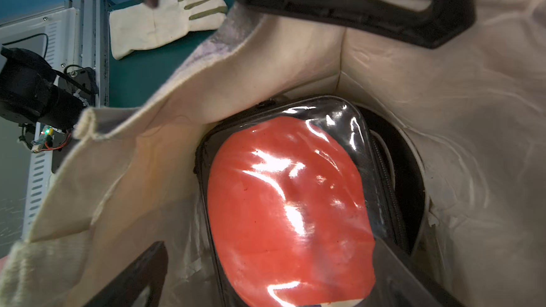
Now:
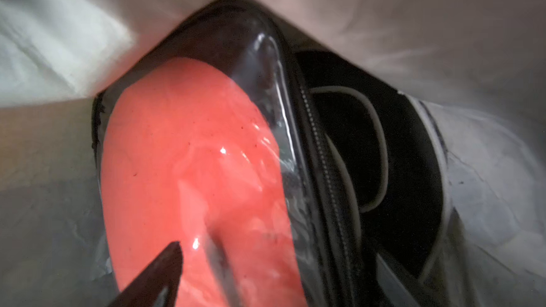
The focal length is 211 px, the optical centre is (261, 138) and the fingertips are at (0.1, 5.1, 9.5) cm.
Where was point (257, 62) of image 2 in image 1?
[339, 118]
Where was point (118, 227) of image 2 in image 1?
[224, 229]
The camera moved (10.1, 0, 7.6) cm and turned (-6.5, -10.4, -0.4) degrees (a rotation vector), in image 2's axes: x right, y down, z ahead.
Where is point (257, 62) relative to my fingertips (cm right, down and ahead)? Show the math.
Match in image 1: (339, 118)
Lens distortion: small
With the camera's turn undone = (339, 118) rotated by (6.5, 10.4, 0.4) degrees = (388, 91)
Disparity in x = 388 - 257 = 131 px
Pixels from centre = 388 - 261 = 127 px
Depth = (focal length × move right - pixels from centre × move ahead) / disparity = (211 × 10.1 - 127 × 7.6) / 131 = (2131.1 - 965.2) / 131 = 1165.9 / 131 = 8.9 cm
Right of the camera ≈ -0.2 cm
Down from the camera ≈ -3.0 cm
From the fingertips = (right, down, depth) - fingertips = (-0.2, -3.0, 8.9) - (0.1, 5.1, 9.5) = (-0.3, -8.1, -0.6) cm
Between the fingers? no
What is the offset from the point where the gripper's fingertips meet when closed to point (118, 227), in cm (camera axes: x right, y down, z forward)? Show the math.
Match in image 1: (224, 229)
Lens distortion: small
With the camera's turn undone = (224, 229) rotated by (6.5, 10.4, 0.4) degrees = (263, 201)
Disparity in x = 263 - 118 = 145 px
Pixels from centre = 263 - 261 = 2 px
Depth = (focal length × move right - pixels from centre × move ahead) / disparity = (211 × 10.1 - 2 × 7.6) / 145 = (2131.1 - 15.2) / 145 = 2115.9 / 145 = 14.6 cm
Right of the camera ≈ -10.0 cm
Down from the camera ≈ 5.8 cm
From the fingertips = (right, down, depth) - fingertips = (-10.0, 5.8, 14.6) - (0.1, 5.1, 9.5) = (-10.1, 0.7, 5.1) cm
Between the fingers? no
